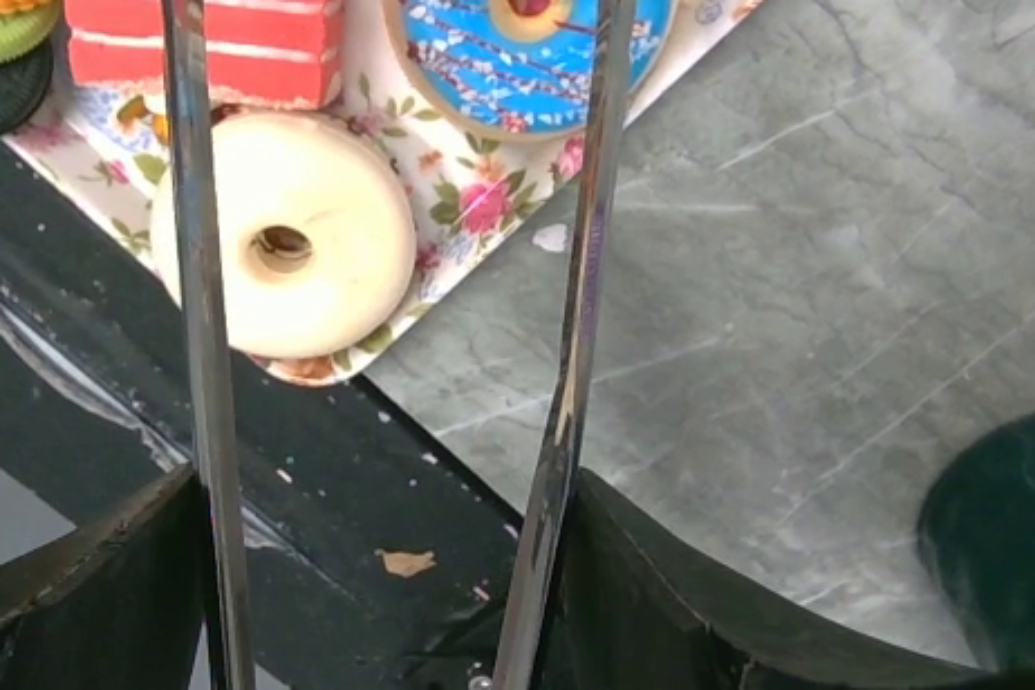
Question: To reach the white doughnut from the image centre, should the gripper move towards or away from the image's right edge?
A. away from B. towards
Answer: A

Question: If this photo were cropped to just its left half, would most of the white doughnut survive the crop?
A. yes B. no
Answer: A

